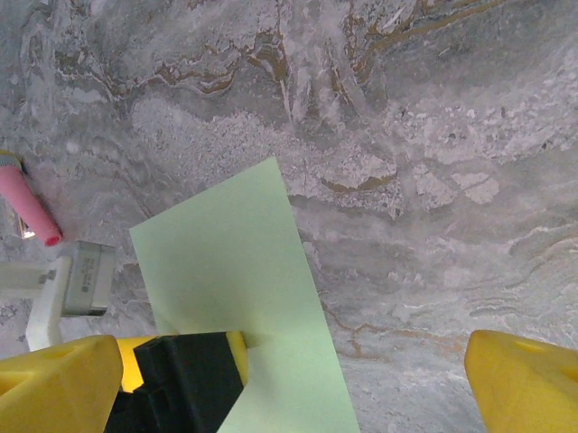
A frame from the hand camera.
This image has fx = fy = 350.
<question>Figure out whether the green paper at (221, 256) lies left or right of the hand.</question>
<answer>left</answer>
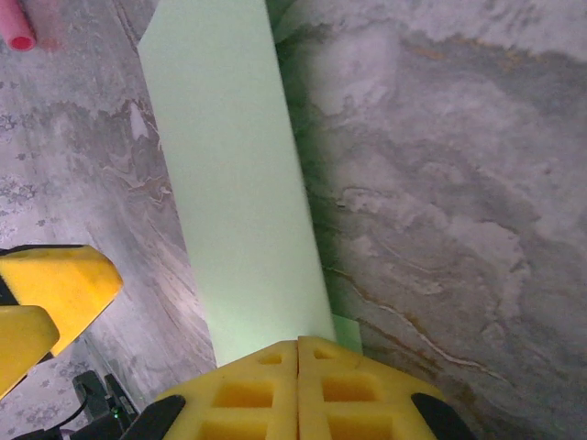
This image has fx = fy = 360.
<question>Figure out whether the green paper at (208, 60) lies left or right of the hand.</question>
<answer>left</answer>
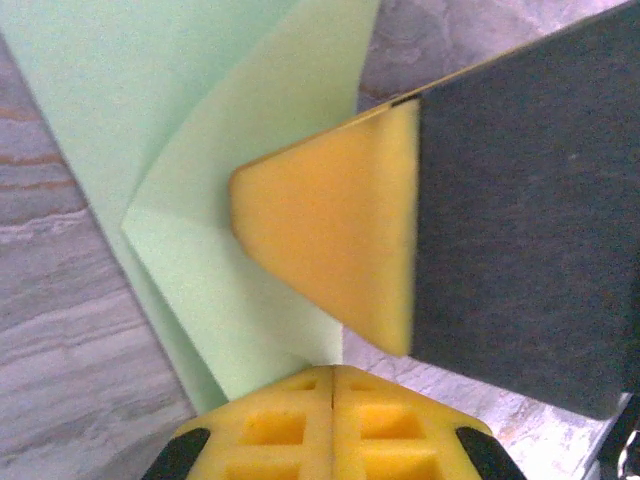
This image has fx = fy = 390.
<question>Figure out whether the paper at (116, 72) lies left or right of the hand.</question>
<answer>left</answer>
